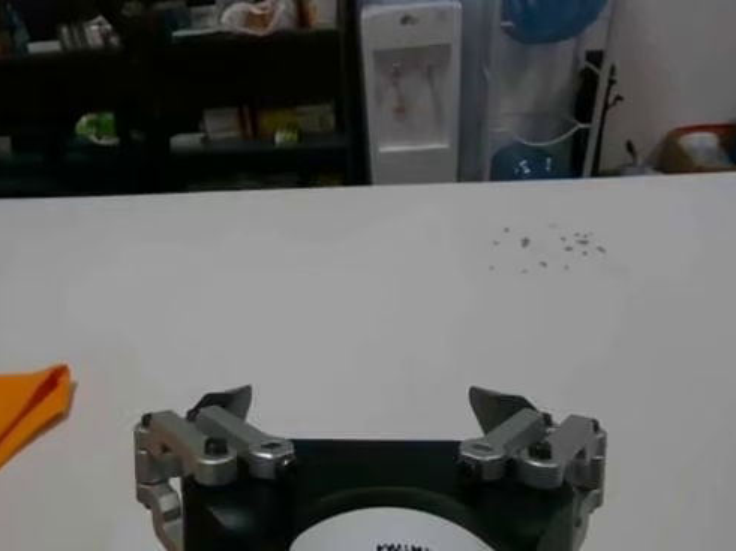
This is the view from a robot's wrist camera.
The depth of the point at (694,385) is 35 cm.
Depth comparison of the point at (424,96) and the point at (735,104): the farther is the point at (735,104).
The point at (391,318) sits 43 cm from the camera.
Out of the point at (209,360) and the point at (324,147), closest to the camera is the point at (209,360).
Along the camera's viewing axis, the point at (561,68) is 184 cm out.
